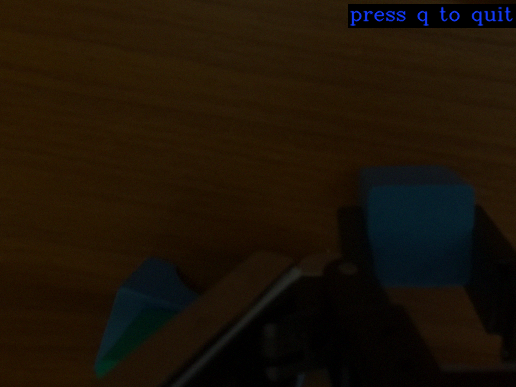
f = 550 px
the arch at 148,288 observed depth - 17.3 cm
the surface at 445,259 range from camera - 15.4 cm
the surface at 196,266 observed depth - 19.5 cm
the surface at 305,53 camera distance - 17.6 cm
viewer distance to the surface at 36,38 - 18.8 cm
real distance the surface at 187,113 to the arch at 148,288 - 5.8 cm
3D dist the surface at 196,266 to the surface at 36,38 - 9.1 cm
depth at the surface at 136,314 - 16.7 cm
